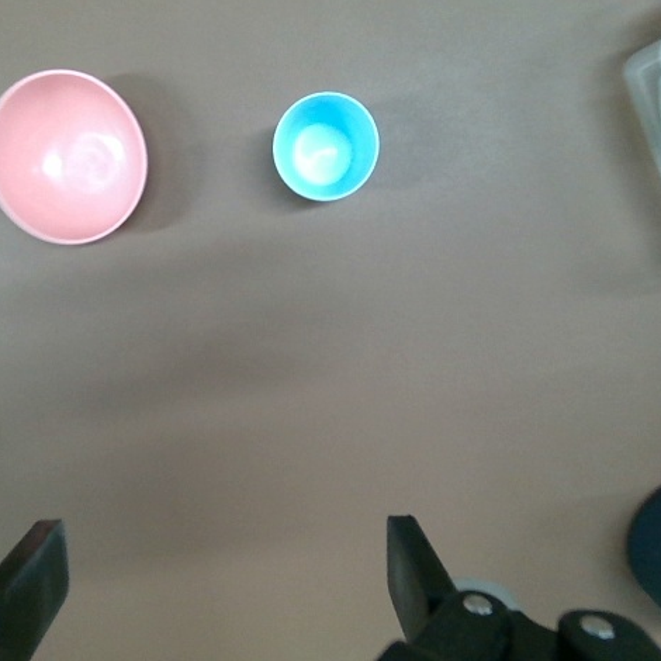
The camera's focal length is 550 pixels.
Question: What translation, sideways and vertical only, points the jaws at the blue bowl at (325,137)? Answer in millimeters.
Answer: 66 millimetres to the right, 185 millimetres up

